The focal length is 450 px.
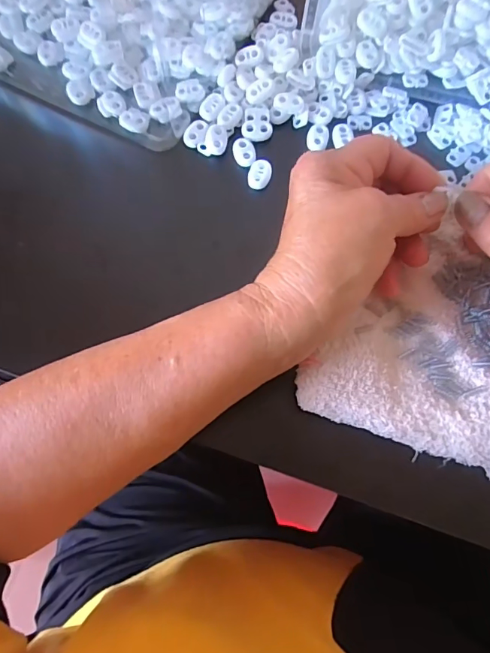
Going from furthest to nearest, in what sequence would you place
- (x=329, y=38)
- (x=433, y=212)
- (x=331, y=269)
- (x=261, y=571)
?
(x=329, y=38)
(x=261, y=571)
(x=433, y=212)
(x=331, y=269)

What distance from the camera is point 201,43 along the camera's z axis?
0.340 metres

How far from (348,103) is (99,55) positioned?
7.68 inches

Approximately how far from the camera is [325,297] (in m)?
0.216

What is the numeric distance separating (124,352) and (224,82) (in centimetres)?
22.9

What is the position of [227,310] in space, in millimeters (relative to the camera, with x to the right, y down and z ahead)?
(-9, -8, 225)

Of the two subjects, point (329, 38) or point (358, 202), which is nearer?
point (358, 202)

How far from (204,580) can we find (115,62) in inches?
14.83

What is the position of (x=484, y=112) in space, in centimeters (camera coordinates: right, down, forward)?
(17.3, -15.5, 32.8)

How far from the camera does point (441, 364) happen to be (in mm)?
272

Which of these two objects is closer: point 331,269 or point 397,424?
point 331,269

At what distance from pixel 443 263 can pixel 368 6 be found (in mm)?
193

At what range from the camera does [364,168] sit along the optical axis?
0.769 feet

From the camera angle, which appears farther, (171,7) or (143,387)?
(171,7)

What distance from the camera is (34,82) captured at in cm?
34.6

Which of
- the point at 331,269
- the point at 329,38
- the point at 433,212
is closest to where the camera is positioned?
the point at 331,269

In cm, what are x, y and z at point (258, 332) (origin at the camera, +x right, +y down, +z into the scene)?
(0.7, 0.3, 22.1)

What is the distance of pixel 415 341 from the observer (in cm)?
27.7

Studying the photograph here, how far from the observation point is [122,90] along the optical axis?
1.130 ft

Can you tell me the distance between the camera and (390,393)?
0.261 metres

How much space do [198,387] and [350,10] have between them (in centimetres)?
29.5

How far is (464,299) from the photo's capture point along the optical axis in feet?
0.924

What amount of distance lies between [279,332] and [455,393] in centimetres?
11.9
